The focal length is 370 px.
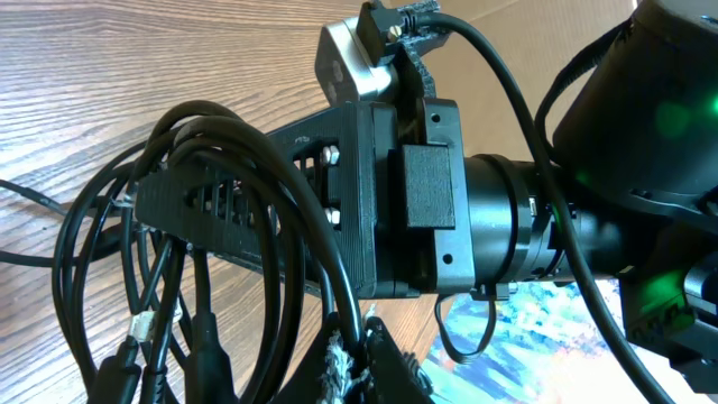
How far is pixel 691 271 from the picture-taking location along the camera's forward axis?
0.468ft

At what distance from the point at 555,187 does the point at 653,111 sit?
4.1 centimetres

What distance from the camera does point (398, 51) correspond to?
0.159 meters

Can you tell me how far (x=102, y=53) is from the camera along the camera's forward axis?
0.328 m

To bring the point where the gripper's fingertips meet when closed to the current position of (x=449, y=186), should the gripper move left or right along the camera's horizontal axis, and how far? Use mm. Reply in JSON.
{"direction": "right", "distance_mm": 28}

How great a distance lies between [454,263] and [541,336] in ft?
3.438

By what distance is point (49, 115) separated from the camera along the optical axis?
0.952ft

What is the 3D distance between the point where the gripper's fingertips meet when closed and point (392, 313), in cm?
57.1

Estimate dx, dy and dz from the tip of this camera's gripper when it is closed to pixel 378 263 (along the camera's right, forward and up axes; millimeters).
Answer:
(7, 22, 14)

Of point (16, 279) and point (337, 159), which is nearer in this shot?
point (337, 159)

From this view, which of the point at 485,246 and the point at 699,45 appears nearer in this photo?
the point at 699,45

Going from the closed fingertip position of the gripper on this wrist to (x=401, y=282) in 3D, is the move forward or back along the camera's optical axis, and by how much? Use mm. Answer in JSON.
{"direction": "forward", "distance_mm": 25}

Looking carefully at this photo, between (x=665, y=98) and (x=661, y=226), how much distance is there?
0.071 m

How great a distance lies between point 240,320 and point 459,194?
0.355 meters

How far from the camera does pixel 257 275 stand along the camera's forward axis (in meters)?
0.428

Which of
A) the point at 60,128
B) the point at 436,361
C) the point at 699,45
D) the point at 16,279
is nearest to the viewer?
the point at 699,45

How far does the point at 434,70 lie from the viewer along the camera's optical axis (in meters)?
0.840

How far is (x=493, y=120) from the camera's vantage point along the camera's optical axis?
0.818 m

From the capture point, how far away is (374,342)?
2.95 inches

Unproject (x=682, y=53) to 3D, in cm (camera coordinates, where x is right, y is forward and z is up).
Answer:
(9.5, 10.6, 4.4)

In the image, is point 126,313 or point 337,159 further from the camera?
point 126,313

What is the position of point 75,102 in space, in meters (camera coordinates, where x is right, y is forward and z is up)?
(-0.241, 0.306, 0.085)

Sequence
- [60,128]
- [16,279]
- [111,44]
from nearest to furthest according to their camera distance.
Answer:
[16,279]
[60,128]
[111,44]

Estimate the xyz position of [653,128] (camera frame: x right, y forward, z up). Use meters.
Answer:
(0.096, 0.118, 0.024)

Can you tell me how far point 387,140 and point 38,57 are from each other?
331 millimetres

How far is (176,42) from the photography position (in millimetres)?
388

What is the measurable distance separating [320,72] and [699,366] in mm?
210
